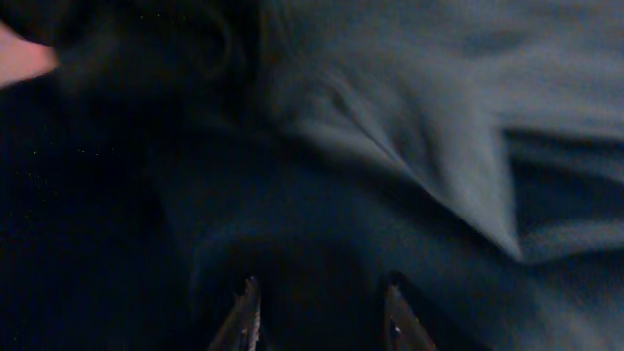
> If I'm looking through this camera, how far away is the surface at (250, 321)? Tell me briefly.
Measured from the camera, the surface at (250, 321) is 8.3 centimetres away.
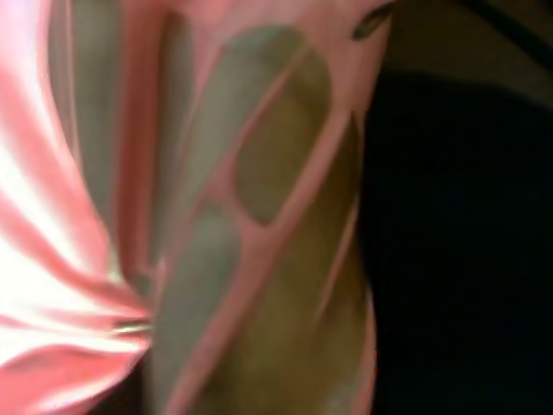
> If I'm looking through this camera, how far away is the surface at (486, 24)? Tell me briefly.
Measured from the camera, the surface at (486, 24) is 10.0 centimetres away.
